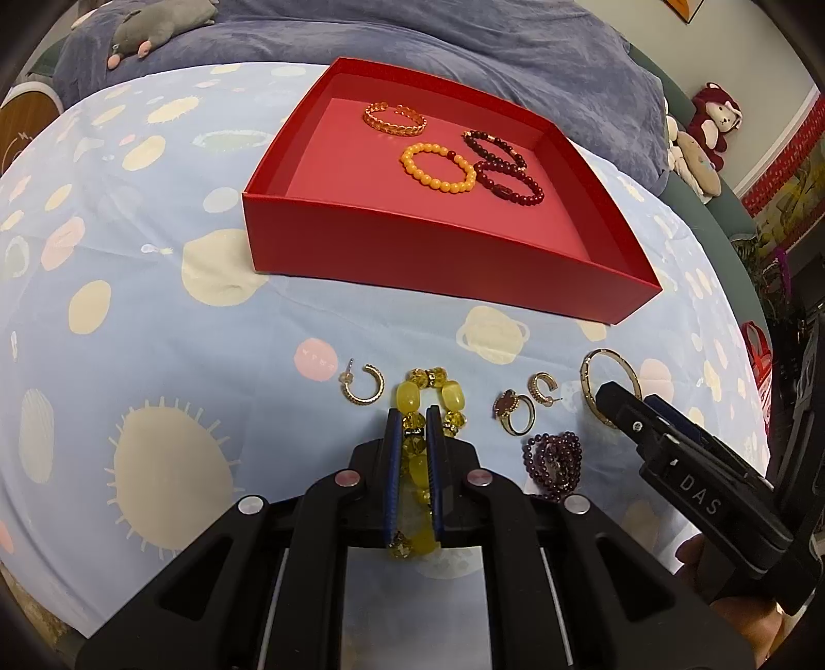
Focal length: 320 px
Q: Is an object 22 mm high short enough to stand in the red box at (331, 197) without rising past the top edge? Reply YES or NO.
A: YES
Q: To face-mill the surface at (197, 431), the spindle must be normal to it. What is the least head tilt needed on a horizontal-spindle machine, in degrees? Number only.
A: 90
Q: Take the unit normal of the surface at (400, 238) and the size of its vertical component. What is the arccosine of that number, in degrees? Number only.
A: 88
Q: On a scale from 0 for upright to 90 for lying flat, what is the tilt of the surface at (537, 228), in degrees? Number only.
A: 89
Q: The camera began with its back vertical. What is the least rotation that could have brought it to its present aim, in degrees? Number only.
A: 58
